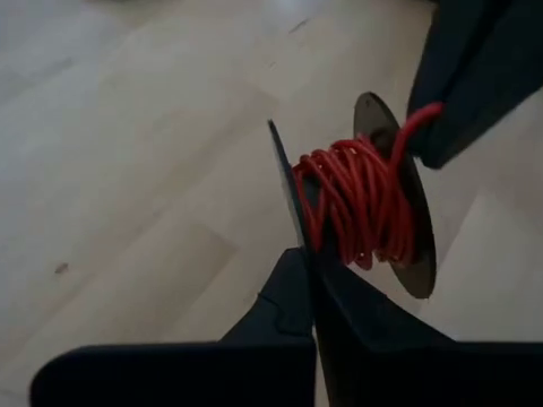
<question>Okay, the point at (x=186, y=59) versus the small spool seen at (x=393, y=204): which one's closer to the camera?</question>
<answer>small spool seen at (x=393, y=204)</answer>
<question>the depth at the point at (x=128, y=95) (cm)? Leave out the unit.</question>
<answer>21.9</answer>
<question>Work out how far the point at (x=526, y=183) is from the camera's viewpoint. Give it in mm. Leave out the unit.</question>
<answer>205</answer>
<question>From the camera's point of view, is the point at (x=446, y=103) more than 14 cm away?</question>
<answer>No</answer>
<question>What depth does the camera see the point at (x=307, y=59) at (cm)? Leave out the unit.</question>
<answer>24.7</answer>
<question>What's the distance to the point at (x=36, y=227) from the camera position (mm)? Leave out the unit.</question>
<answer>172</answer>
